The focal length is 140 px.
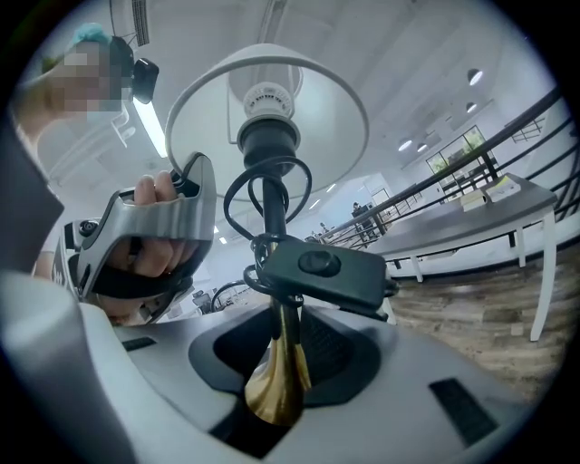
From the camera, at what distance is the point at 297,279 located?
0.080 meters

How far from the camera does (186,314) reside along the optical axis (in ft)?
8.099

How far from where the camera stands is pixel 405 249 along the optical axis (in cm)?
63.4

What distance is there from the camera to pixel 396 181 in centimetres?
518.5

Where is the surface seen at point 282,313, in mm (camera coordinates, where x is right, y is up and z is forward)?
(-6, -63, 96)

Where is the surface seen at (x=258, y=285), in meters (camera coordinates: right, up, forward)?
(-0.023, -0.040, 0.094)

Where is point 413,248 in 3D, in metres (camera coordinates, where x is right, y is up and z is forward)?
(0.659, -0.094, 0.584)

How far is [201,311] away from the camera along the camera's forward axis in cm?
298.9

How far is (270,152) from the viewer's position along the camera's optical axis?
0.133 meters

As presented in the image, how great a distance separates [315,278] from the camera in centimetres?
7.9

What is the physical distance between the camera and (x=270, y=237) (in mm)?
107

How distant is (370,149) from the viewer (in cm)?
395.3
